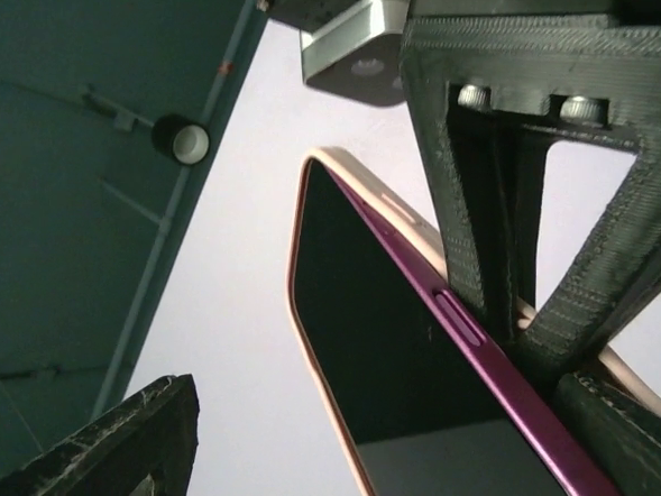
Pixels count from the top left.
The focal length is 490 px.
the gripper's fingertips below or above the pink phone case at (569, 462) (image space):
above
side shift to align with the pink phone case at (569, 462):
0.032 metres right
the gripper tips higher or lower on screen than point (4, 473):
higher
